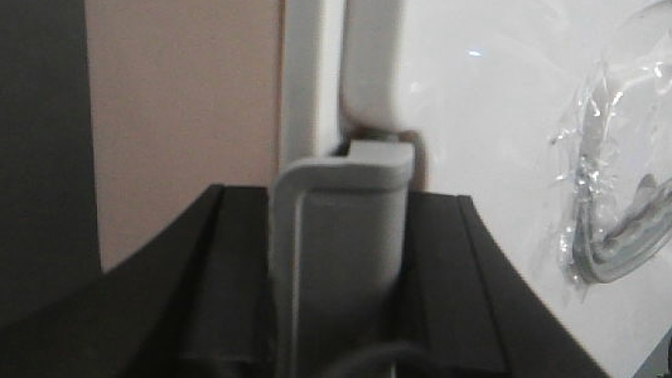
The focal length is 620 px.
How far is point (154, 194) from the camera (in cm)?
13.2
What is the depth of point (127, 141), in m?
0.132
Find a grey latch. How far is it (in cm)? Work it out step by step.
Pixel: (336, 207)
Endpoints: (273, 279), (390, 293)
Span in pixels = sqrt((390 - 273)**2 + (293 - 279)**2) = 118 px
Real span ~ 1.8 cm
Depth = focal length * real span / span in pixels = 620 * 1.8 / 118 = 9.5 cm
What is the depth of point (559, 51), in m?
0.147
